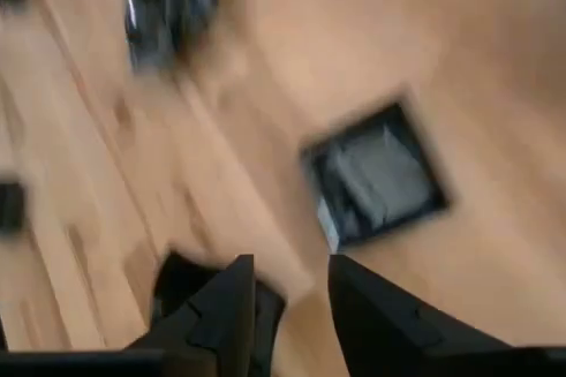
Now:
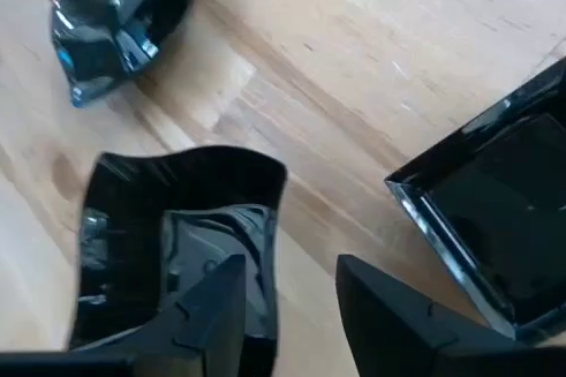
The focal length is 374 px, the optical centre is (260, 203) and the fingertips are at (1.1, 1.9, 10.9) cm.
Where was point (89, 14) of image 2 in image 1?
[150, 19]
